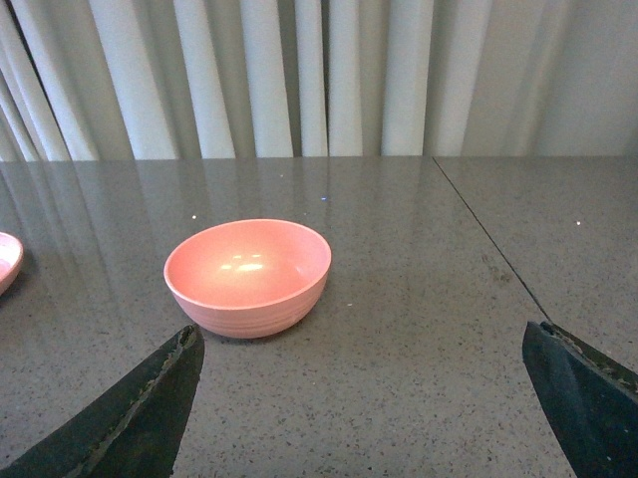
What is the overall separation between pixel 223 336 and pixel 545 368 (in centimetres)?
28.1

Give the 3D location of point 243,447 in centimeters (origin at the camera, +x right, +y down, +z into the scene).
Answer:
(-4.7, 12.7, 24.6)

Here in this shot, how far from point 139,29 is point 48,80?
0.18 meters

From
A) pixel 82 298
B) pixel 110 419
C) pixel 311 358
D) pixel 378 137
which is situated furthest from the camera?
pixel 378 137

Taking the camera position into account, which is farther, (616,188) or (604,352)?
(616,188)

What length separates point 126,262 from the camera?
17.03 inches

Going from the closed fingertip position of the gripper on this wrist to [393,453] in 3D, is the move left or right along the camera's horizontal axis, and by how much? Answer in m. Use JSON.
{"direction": "right", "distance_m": 0.038}

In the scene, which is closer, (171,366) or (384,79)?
(171,366)

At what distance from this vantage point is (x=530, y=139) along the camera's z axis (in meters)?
0.74

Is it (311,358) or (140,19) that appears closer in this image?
(311,358)

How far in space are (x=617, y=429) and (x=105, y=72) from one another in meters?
0.79

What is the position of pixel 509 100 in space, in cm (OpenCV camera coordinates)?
(33.8, -25.6, 70.0)

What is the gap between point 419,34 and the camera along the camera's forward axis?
24.73 inches

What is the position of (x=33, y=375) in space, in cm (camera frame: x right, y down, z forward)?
(-21.5, 10.0, 29.6)

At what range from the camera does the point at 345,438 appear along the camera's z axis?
251 mm

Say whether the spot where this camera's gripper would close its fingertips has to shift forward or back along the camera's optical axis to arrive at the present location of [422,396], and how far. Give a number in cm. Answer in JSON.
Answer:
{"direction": "forward", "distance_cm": 17.7}

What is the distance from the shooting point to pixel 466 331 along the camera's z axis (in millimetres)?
334

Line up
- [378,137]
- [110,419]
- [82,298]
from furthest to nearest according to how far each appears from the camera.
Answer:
[378,137], [82,298], [110,419]

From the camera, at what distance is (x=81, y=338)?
1.086 ft

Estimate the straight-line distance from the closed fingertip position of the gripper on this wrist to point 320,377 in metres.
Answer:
0.21

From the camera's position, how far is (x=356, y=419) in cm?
26.3

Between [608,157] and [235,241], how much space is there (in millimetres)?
718

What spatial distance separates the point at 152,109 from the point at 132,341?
48.6cm

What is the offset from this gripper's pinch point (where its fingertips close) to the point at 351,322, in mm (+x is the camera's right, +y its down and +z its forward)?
(20, 46, 246)

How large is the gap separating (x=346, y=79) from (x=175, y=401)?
0.66 m

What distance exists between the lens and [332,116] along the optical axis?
0.70 m

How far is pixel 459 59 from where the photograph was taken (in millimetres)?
652
